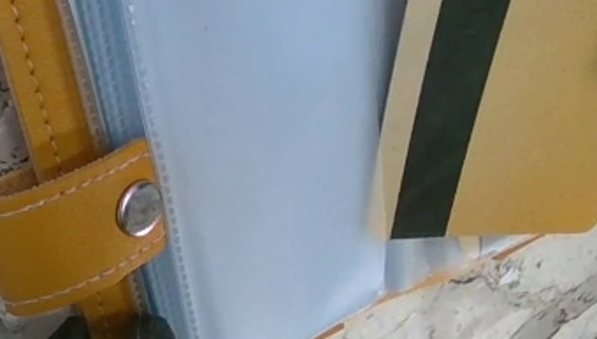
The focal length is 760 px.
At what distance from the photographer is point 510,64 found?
0.16 m

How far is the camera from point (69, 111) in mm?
121

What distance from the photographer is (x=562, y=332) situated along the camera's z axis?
0.779 ft

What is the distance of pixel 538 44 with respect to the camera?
0.515 ft

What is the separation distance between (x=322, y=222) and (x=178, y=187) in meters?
0.04

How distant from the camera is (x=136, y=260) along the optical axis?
0.13 m

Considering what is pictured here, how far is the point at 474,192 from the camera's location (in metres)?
0.17

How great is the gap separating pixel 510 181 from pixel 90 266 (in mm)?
93

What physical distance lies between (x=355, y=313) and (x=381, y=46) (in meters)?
0.07

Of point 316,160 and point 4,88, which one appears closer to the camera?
point 4,88

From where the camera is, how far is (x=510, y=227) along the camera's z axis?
0.583ft

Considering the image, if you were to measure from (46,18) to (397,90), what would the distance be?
7.1cm

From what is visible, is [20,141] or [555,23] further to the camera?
[555,23]

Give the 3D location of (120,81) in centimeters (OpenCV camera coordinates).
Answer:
(-2.9, -1.4, 12.1)

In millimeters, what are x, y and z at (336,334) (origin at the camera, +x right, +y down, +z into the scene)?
(8, 40, 185)

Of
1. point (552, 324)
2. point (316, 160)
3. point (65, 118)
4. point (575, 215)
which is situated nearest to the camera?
point (65, 118)

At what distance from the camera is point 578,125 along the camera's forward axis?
168 millimetres

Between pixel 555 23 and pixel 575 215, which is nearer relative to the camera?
pixel 555 23

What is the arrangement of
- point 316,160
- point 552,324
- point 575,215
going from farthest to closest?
point 552,324 → point 575,215 → point 316,160

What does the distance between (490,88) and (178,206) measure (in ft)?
0.22

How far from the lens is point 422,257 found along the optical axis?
18.0 cm

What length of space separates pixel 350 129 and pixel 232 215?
0.03m

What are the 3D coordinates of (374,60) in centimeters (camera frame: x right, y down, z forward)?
(1.4, -2.0, 15.3)
